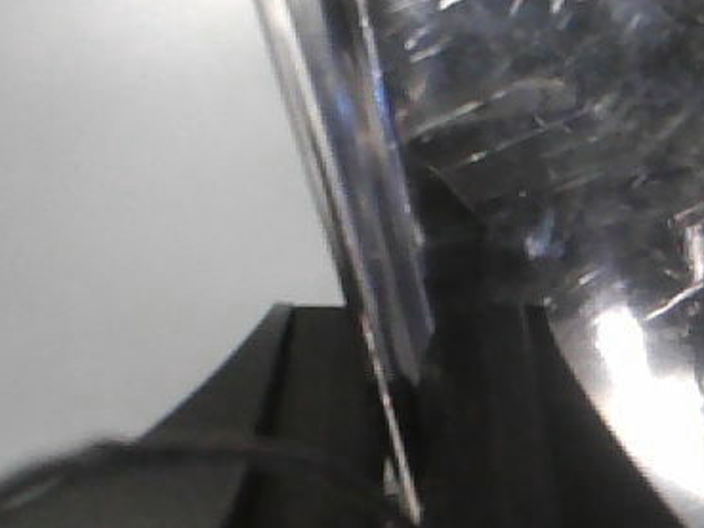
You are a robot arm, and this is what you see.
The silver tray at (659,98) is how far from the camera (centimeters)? ~14.3 cm
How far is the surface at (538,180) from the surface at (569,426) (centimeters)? ~6.0 cm
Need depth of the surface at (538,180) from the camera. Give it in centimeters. ~14.8 cm
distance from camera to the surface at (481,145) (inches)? ~5.7 in
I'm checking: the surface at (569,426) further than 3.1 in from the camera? Yes
